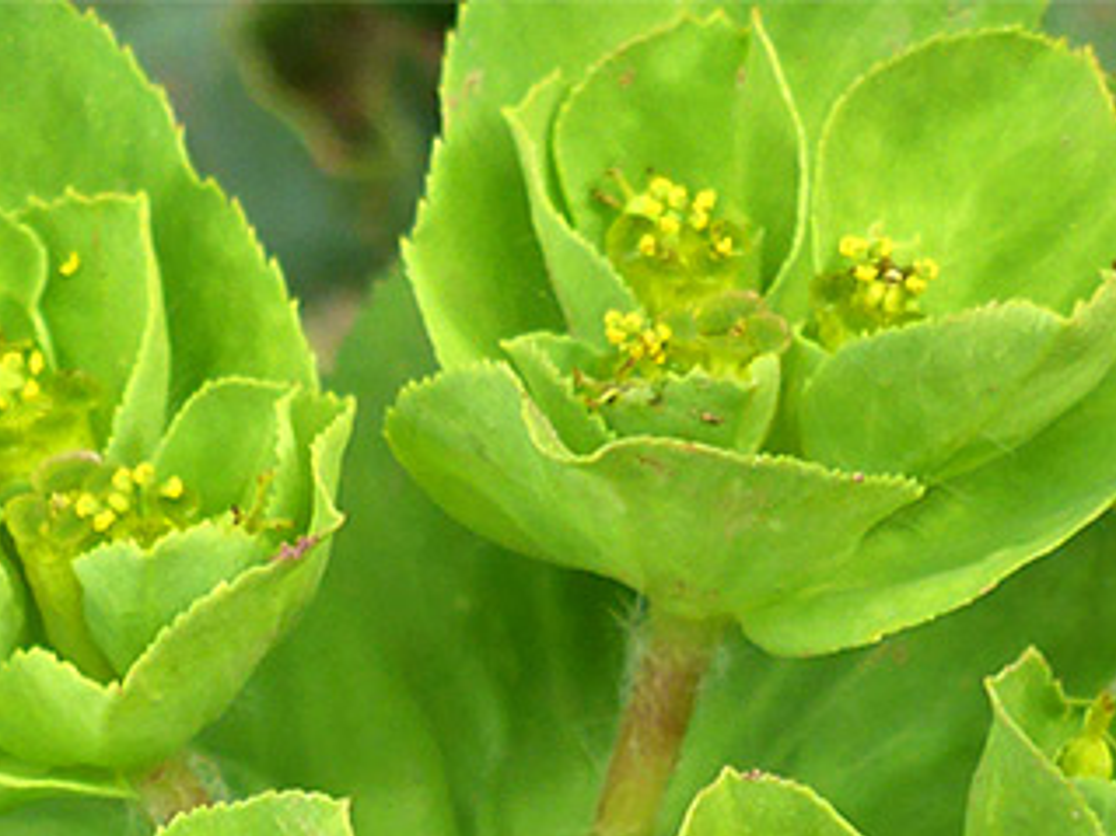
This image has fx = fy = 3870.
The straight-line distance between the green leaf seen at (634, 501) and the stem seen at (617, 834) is 1.7 cm.
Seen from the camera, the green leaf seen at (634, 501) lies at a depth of 10.1 cm.
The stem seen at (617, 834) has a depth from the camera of 11.6 cm.
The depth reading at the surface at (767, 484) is 10.0 cm.
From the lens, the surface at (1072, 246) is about 10.8 cm away.
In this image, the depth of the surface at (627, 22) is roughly 11.1 cm.
